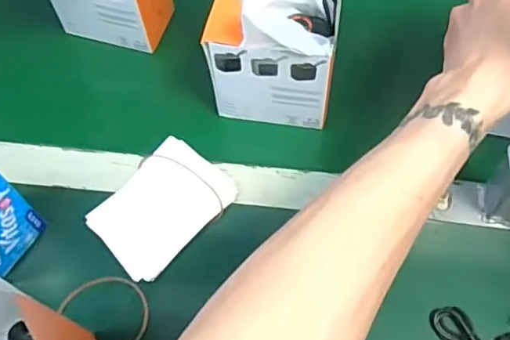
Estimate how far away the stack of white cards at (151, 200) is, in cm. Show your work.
Edge pixels: (113, 256), (208, 161)
Actual size ≈ 11.4 cm
Size in pixels = √((208 − 113)² + (256 − 161)²) = 134 px
Focal length ≈ 560 px
Depth = focal length × actual size ÷ size in pixels = 560 × 11.4 ÷ 134 = 47.6 cm
